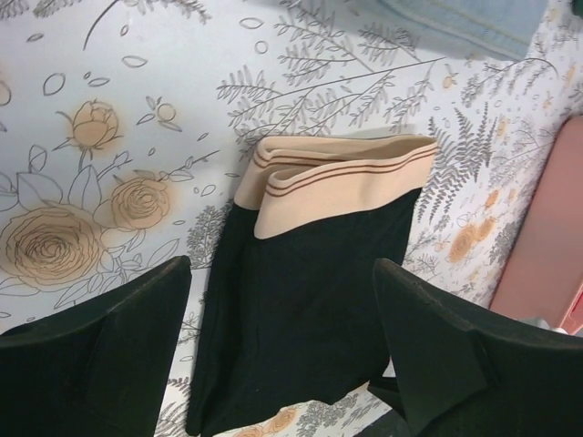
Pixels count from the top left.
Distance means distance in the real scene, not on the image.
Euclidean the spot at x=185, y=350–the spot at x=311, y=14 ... 20.3 cm
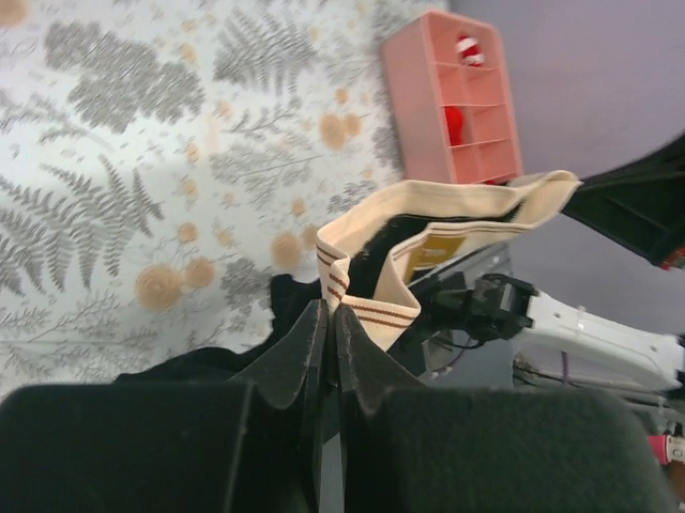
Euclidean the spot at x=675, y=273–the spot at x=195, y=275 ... 74.6 cm
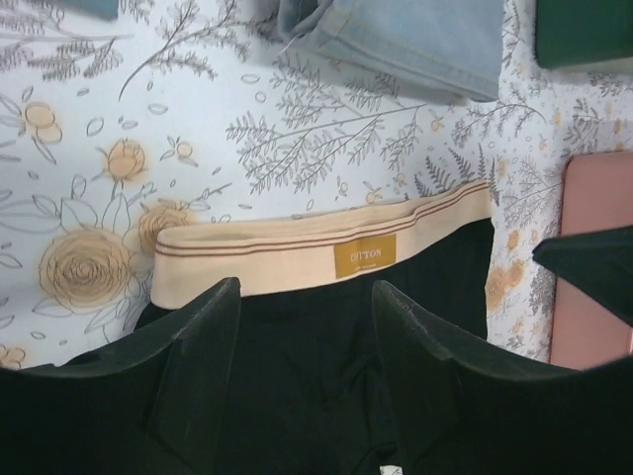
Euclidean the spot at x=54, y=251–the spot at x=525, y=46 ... 42.2 cm
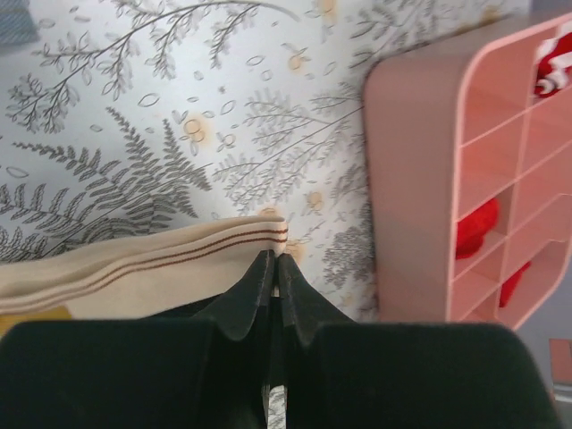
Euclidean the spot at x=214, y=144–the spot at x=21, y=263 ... 11.6 cm
